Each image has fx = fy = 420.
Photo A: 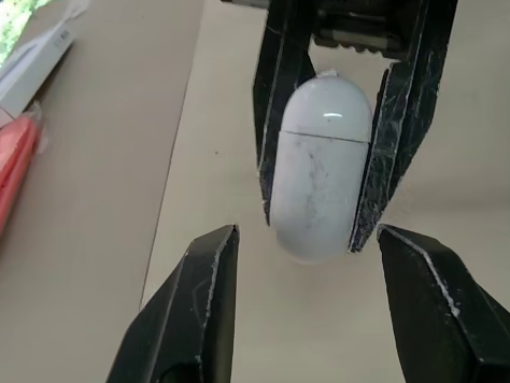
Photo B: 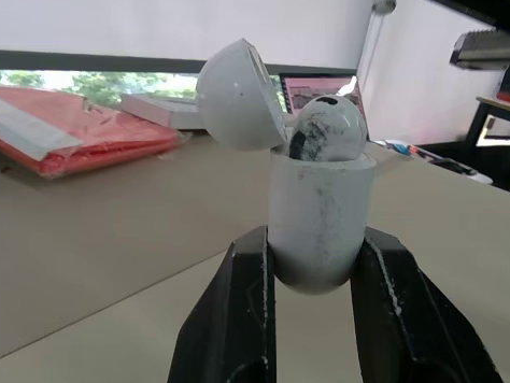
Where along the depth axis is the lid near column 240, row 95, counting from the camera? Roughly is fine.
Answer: The image puts the lid near column 240, row 95 at a depth of 8 cm.
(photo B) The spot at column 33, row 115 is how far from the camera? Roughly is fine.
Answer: Measured from the camera, the spot at column 33, row 115 is 42 cm away.
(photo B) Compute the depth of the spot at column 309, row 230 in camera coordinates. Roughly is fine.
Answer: The depth of the spot at column 309, row 230 is 8 cm.
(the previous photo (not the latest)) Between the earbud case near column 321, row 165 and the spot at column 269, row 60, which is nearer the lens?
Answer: Comparing how far the spot at column 269, row 60 and the earbud case near column 321, row 165 are from the camera, the nearer is the earbud case near column 321, row 165.
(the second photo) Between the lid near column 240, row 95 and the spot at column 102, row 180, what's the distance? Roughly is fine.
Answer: The Euclidean distance from the lid near column 240, row 95 to the spot at column 102, row 180 measures 35 cm.
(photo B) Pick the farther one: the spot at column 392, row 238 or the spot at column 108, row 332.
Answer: Of the spot at column 392, row 238 and the spot at column 108, row 332, the more remote from the camera is the spot at column 108, row 332.
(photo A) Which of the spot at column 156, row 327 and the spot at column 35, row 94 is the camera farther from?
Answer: In terms of distance to the camera, between the spot at column 156, row 327 and the spot at column 35, row 94 the larger belongs to the spot at column 35, row 94.
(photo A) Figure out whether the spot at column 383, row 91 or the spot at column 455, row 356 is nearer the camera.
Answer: Of the spot at column 455, row 356 and the spot at column 383, row 91, the one in front from the camera's view is the spot at column 455, row 356.
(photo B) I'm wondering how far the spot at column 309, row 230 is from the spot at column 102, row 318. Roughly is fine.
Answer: The distance of the spot at column 102, row 318 from the spot at column 309, row 230 is about 19 cm.
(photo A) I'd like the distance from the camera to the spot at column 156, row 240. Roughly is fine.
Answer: The range from the camera to the spot at column 156, row 240 is 27 cm.
